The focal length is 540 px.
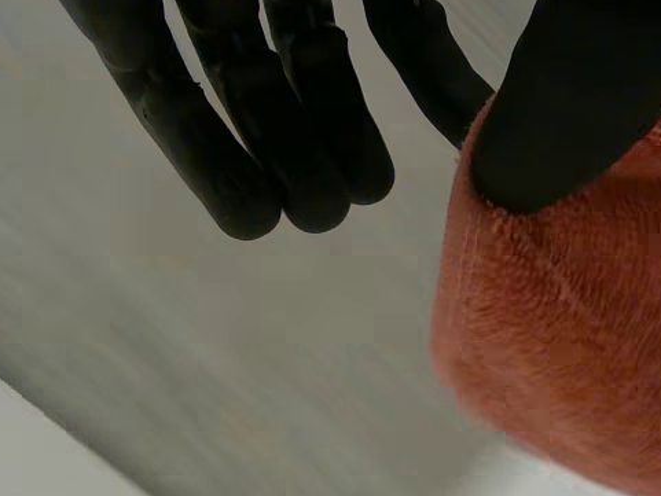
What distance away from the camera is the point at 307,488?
0.563 metres

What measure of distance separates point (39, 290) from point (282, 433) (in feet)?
0.863

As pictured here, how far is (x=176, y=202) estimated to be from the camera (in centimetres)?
52.1

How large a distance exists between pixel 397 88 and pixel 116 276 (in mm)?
326

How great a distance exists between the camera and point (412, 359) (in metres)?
0.565

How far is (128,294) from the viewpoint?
0.515m

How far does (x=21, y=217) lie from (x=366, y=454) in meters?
0.403

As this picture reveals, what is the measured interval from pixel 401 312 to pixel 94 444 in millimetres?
315

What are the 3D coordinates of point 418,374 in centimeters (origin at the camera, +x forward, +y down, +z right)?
(56.8, 13.4, 9.4)

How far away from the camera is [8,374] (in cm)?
50.3

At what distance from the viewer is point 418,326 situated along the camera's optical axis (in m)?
0.564

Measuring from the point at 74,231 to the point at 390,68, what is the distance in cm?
33.8

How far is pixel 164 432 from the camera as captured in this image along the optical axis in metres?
0.525

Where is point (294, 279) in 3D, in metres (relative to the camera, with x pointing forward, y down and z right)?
(0.542, 0.031, -0.034)

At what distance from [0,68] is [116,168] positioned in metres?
0.128

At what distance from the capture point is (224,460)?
537mm

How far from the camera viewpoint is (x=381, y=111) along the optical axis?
1.775 feet

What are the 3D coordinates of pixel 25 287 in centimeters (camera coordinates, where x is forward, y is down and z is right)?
(50.4, 3.5, -27.2)
